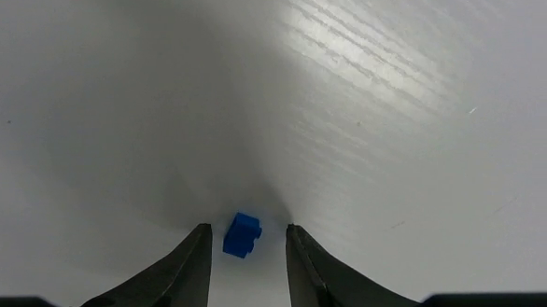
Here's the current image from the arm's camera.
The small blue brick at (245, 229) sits 148 millimetres from the camera.
